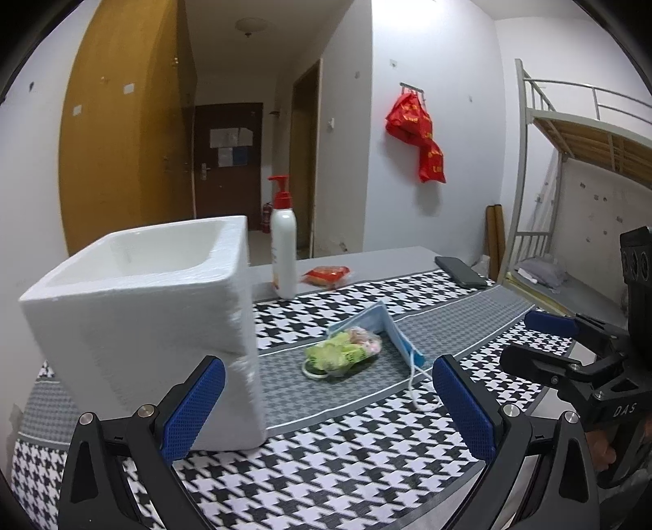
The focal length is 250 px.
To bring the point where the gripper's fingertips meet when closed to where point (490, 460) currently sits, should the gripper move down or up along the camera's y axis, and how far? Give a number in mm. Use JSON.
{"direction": "down", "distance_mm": 21}

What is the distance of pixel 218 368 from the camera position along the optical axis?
3.91 inches

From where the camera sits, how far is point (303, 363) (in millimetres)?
283

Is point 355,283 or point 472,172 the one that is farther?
point 472,172

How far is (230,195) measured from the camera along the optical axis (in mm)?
3424

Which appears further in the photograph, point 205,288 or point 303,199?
point 303,199

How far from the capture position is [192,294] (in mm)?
107

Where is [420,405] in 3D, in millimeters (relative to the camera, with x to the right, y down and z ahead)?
(96, 126, 225)

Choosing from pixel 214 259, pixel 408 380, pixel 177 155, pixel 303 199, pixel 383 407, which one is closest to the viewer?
pixel 214 259

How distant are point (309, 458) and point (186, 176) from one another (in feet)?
10.668

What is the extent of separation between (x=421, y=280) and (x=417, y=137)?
1.198m

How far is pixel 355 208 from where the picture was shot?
5.052 feet

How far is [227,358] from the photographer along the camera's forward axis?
129 millimetres

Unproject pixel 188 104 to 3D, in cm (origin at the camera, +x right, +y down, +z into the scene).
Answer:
(-169.3, -217.9, 210.2)

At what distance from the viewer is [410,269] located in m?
0.555

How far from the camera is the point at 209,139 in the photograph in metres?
2.920

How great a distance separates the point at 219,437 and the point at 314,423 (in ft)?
0.292

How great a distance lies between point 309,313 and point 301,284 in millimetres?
102

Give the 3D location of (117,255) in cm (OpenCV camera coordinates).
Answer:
(-23.5, -3.2, 20.5)

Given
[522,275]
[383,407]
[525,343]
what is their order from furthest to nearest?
[522,275] > [525,343] > [383,407]

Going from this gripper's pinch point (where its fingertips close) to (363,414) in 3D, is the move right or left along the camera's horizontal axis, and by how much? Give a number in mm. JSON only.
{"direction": "right", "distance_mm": 35}

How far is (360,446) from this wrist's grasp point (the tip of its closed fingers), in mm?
124

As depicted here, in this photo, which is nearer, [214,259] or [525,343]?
[214,259]

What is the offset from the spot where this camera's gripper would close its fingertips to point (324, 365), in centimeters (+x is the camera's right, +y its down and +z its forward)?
(-0.4, 5.2, 12.5)

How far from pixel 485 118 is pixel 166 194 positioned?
2.743 meters

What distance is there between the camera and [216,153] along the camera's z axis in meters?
3.062

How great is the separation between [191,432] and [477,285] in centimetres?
55.7
